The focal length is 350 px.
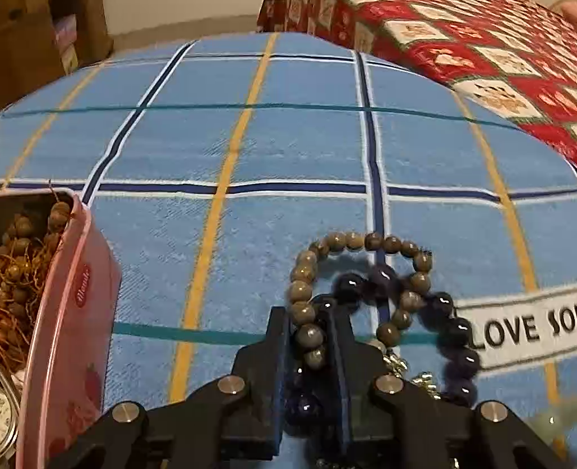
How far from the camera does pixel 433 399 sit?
0.071 metres

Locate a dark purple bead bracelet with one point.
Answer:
(461, 347)

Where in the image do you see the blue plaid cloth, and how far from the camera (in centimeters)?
[212,156], 18.8 centimeters

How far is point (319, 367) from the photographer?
110mm

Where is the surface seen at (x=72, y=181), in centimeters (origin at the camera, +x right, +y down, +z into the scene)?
(-12.9, -3.1, 17.5)

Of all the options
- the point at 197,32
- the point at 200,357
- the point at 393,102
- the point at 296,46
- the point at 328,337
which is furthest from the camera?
the point at 197,32

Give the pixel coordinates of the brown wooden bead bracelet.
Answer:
[358,280]

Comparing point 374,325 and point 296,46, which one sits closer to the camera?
point 374,325

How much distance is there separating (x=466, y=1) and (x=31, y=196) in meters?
0.983

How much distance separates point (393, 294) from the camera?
136mm

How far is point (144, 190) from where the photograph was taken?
172 millimetres

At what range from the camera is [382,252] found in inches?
6.01

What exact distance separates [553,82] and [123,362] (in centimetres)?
53.6

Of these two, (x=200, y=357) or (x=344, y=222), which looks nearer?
(x=200, y=357)

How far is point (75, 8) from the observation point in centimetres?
112.8

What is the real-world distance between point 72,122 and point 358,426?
256mm

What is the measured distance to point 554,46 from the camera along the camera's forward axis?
0.521 metres

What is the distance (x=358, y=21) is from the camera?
50.5 centimetres

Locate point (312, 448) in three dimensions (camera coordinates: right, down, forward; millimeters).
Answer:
(7, 74, 103)

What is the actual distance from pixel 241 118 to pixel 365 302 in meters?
0.138

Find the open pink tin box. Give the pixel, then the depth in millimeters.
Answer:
(69, 320), 95 millimeters
